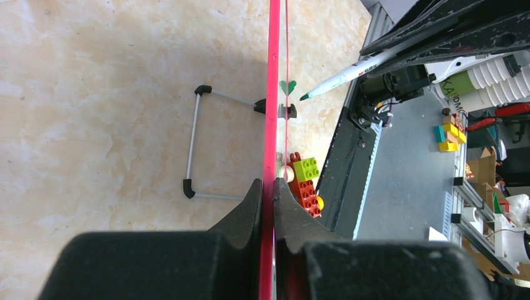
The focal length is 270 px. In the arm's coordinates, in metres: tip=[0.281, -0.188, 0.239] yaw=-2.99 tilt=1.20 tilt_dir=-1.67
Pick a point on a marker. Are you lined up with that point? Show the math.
Marker: pixel (372, 60)
Where the gripper would land, going straight down: (168, 203)
Gap right in the picture ≈ 0.072 m
Gap up in the picture ≈ 0.091 m
Picture right, in the arm's axes = (cos(yaw), sin(yaw)) = (cos(-2.99), sin(-2.99)) = (-0.989, -0.151)
Picture up, in the arm's axes = (-sin(yaw), cos(yaw)) = (0.151, -0.989)
Move = gap right × picture right + gap up × picture up = 0.072 × (-0.989, -0.151) + 0.091 × (0.151, -0.989) = (-0.057, -0.101) m
Target = tip + move = (0.281, -0.188) + (-0.057, -0.101) = (0.224, -0.289) m
Length of the move = √((-0.057)² + (-0.101)²) = 0.116 m
Lined up (within 0.02 m)? 0.116 ≥ 0.02, so no
